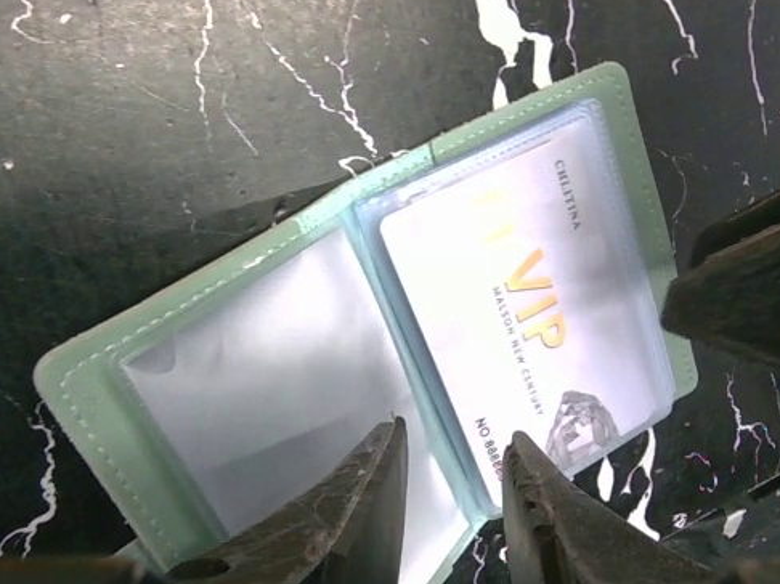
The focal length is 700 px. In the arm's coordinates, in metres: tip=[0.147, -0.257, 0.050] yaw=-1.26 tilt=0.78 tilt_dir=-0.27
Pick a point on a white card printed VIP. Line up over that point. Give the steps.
White card printed VIP: at (524, 312)
Going straight down, the gripper lands at: (385, 397)
Offset right in the picture: about 0.035 m
Offset up in the picture: about 0.021 m
Picture right, in the arm's axes = (cos(yaw), sin(yaw)) = (cos(-1.26), sin(-1.26)) = (0.306, -0.952)
Picture up, in the arm's axes = (-sin(yaw), cos(yaw)) = (0.952, 0.306)
Move = offset right * picture right + offset up * picture up = 0.035 * (0.306, -0.952) + 0.021 * (0.952, 0.306) = (0.031, -0.027) m
Target = tip + move = (0.147, -0.257) + (0.031, -0.027) = (0.178, -0.284) m
Length of the move = sqrt(0.031^2 + (-0.027)^2) = 0.041 m
Lined up already (within 0.02 m)? 0.041 >= 0.02, so no
